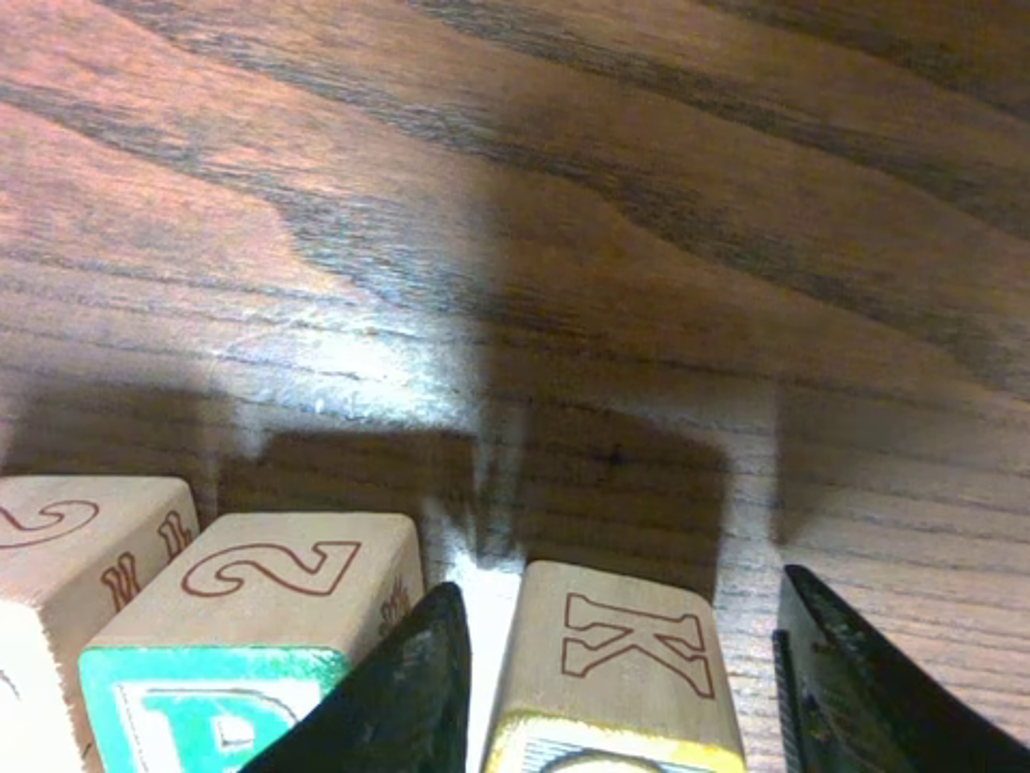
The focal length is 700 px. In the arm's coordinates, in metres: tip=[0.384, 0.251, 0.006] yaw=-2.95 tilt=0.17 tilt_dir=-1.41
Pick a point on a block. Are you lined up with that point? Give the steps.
Block: pixel (616, 698)
Spot straight below the gripper: (605, 639)
Error right in the picture ≈ 0.002 m
Error up in the picture ≈ 0.003 m
Picture right, in the arm's axes = (cos(yaw), sin(yaw)) = (cos(-2.95), sin(-2.95)) = (-0.982, -0.190)
Picture up, in the arm's axes = (-sin(yaw), cos(yaw)) = (0.190, -0.982)
Move = error right × picture right + error up × picture up = 0.002 × (-0.982, -0.190) + 0.003 × (0.190, -0.982) = (-0.001, -0.003) m
New position = tip + move = (0.384, 0.251) + (-0.001, -0.003) = (0.383, 0.248) m
Length of the move = √((-0.001)² + (-0.003)²) = 0.003 m
Lined up (within 0.02 m)? 0.003 < 0.02, so yes
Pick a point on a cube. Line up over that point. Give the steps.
Cube: pixel (211, 666)
Spot straight below the gripper: (605, 639)
Error right in the picture ≈ -0.043 m
Error up in the picture ≈ 0.008 m, after correcting for the viewing angle (in raw pixels, the point is below the landing spot)
Picture right, in the arm's axes = (cos(yaw), sin(yaw)) = (cos(-2.95), sin(-2.95)) = (-0.982, -0.190)
Picture up, in the arm's axes = (-sin(yaw), cos(yaw)) = (0.190, -0.982)
Move = error right × picture right + error up × picture up = -0.043 × (-0.982, -0.190) + 0.008 × (0.190, -0.982) = (0.044, 0.000) m
New position = tip + move = (0.384, 0.251) + (0.044, 0.000) = (0.428, 0.251) m
Length of the move = √(0.044² + 0.000²) = 0.044 m
Already lined up (within 0.02 m)? 0.044 ≥ 0.02, so no
